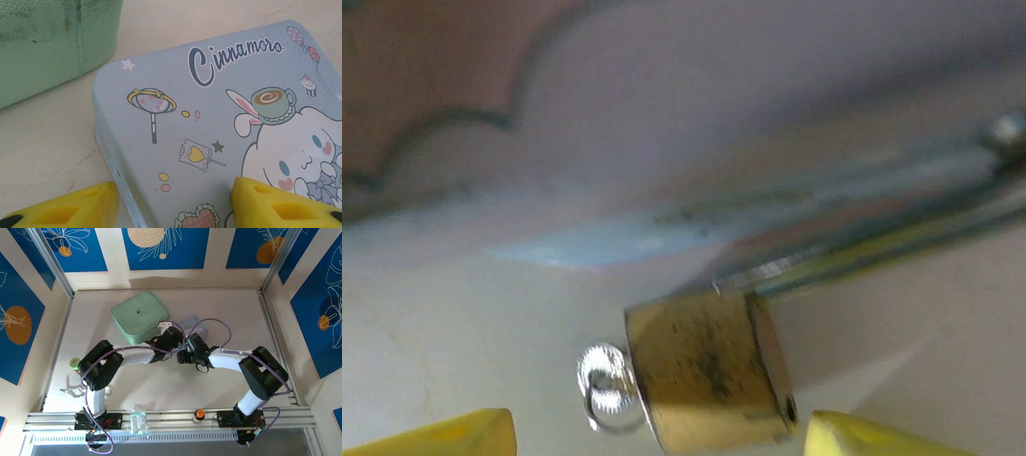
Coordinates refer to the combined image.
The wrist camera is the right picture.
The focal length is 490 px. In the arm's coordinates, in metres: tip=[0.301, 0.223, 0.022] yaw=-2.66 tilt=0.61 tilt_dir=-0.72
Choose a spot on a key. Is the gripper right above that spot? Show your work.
Key: at (607, 387)
Where the gripper would land: (661, 434)
Gap right in the picture ≈ -0.015 m
Gap up in the picture ≈ 0.007 m
Picture right, in the arm's axes = (cos(yaw), sin(yaw)) = (cos(-2.66), sin(-2.66)) = (-0.886, -0.463)
Picture up, in the arm's axes = (-sin(yaw), cos(yaw)) = (0.463, -0.886)
Move = gap right × picture right + gap up × picture up = -0.015 × (-0.886, -0.463) + 0.007 × (0.463, -0.886) = (0.017, 0.001) m
Goal = tip + move = (0.301, 0.223) + (0.017, 0.001) = (0.318, 0.224) m
Length of the move = √(0.017² + 0.001²) = 0.017 m
Lined up (within 0.02 m)? 0.017 < 0.02, so yes
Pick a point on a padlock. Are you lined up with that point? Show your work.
Padlock: at (706, 371)
Where the gripper would land: (661, 434)
Gap right in the picture ≈ 0.010 m
Gap up in the picture ≈ 0.013 m
Picture right, in the arm's axes = (cos(yaw), sin(yaw)) = (cos(-2.66), sin(-2.66)) = (-0.886, -0.463)
Picture up, in the arm's axes = (-sin(yaw), cos(yaw)) = (0.463, -0.886)
Move = gap right × picture right + gap up × picture up = 0.010 × (-0.886, -0.463) + 0.013 × (0.463, -0.886) = (-0.003, -0.016) m
Goal = tip + move = (0.301, 0.223) + (-0.003, -0.016) = (0.298, 0.207) m
Length of the move = √((-0.003)² + (-0.016)²) = 0.016 m
Lined up (within 0.02 m)? 0.016 < 0.02, so yes
